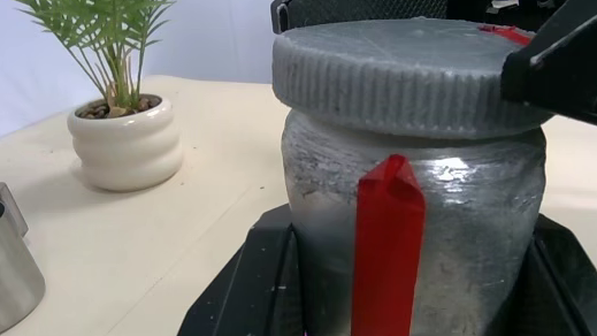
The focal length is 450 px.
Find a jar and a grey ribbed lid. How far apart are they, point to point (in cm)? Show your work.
Jar: pixel (374, 90), depth ~ 5.9 cm
Grey ribbed lid: pixel (415, 76), depth ~ 5.7 cm
Difference across the image ~ 0.5 cm
Depth difference = 5.9 - 5.7 = 0.2 cm
Straight-line distance = sqrt(difference across the image**2 + depth difference**2) = sqrt(0.5**2 + 0.2**2) = 0.5 cm
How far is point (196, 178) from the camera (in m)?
0.505
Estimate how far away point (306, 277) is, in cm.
7.7
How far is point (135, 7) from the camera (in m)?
0.422
